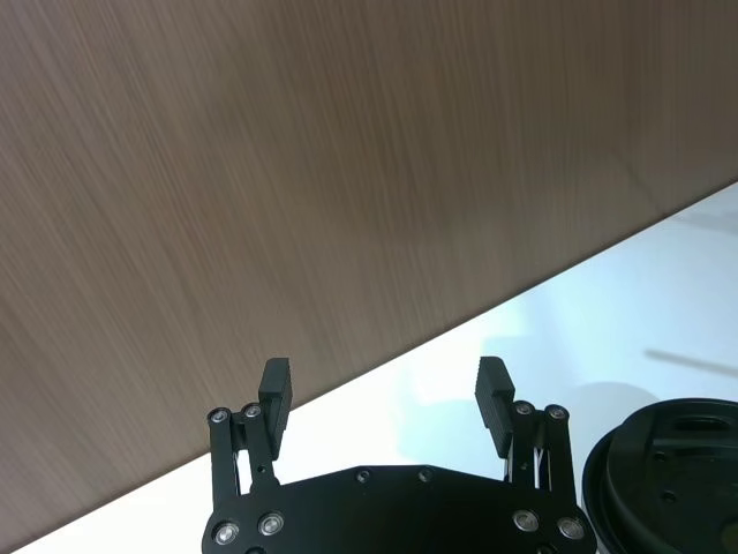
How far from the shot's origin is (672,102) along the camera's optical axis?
50.9 cm

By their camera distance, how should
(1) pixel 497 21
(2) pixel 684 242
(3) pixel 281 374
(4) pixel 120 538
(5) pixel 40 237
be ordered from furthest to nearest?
(2) pixel 684 242 → (1) pixel 497 21 → (4) pixel 120 538 → (5) pixel 40 237 → (3) pixel 281 374

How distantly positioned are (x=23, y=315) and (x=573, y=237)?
0.512m

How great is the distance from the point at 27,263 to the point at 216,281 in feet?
0.398

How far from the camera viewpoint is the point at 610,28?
44.2 cm

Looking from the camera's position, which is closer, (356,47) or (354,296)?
(356,47)

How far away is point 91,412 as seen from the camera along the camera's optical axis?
1.121ft

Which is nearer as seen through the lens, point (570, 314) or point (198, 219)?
point (198, 219)

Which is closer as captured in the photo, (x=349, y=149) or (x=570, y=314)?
(x=349, y=149)

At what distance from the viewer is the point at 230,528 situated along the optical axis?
126 millimetres

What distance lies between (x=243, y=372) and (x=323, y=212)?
0.151m

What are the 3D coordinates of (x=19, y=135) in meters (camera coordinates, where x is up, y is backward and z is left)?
(0.088, -0.274, 0.213)

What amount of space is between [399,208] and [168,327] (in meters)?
0.214

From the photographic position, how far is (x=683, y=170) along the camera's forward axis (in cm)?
55.2

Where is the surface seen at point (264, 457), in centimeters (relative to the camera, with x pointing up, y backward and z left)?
(-6.0, -15.1, 3.5)

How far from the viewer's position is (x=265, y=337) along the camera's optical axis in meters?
0.385

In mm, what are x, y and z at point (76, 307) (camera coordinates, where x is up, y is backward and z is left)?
(-20, -316, 205)

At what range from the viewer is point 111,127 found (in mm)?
293

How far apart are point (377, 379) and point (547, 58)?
34.1 cm

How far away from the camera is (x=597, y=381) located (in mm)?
350

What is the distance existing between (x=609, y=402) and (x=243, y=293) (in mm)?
290

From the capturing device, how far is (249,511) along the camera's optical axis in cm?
12.7

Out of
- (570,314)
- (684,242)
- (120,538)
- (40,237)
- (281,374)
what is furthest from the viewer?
(684,242)
